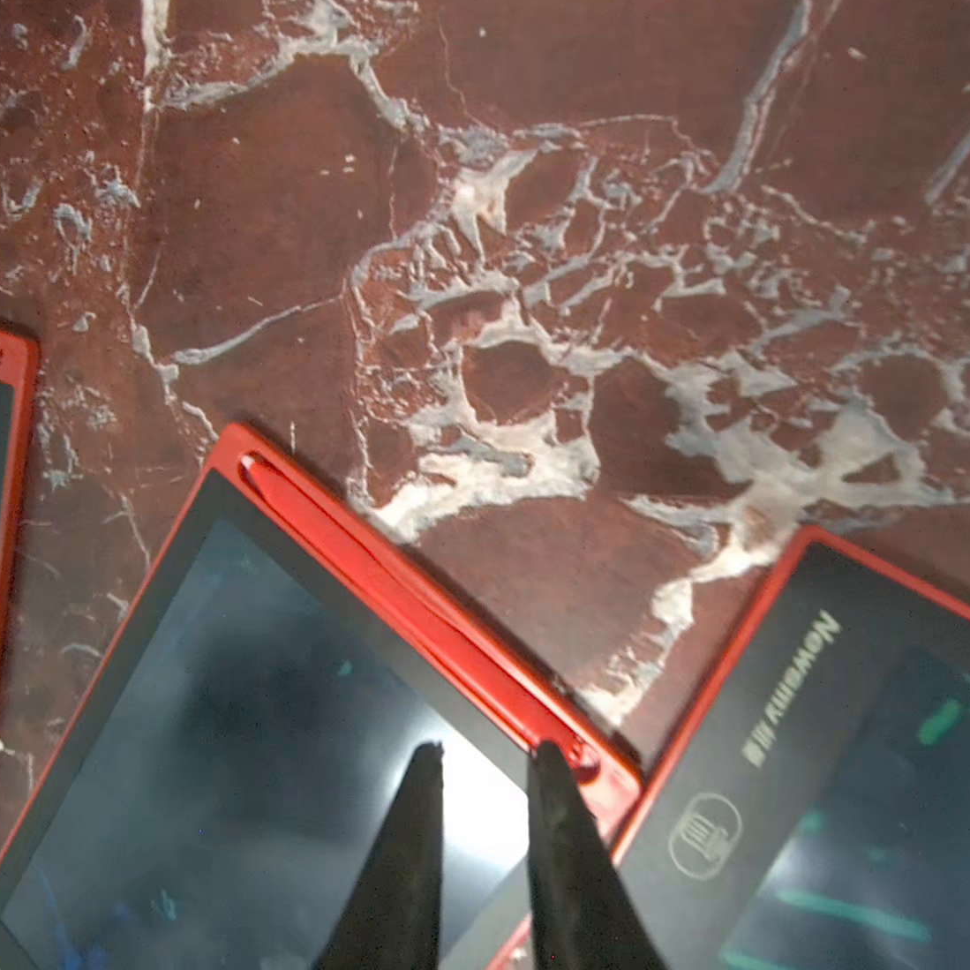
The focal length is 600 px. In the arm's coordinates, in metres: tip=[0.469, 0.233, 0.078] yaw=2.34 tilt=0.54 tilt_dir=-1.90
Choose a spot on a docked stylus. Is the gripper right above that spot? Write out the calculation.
Docked stylus: pixel (410, 609)
Spot straight below the gripper: (546, 646)
Gap right in the picture ≈ -0.036 m
Gap up in the picture ≈ 0.007 m
Picture right, in the arm's axes = (cos(yaw), sin(yaw)) = (cos(2.34), sin(2.34)) = (-0.696, 0.718)
Picture up, in the arm's axes = (-sin(yaw), cos(yaw)) = (-0.718, -0.696)
Move = gap right * picture right + gap up * picture up = -0.036 * (-0.696, 0.718) + 0.007 * (-0.718, -0.696) = (0.020, -0.031) m
Target = tip + move = (0.469, 0.233) + (0.020, -0.031) = (0.489, 0.202) m
Length of the move = sqrt(0.020^2 + (-0.031)^2) = 0.037 m
Lined up (within 0.02 m)? 0.037 >= 0.02, so no
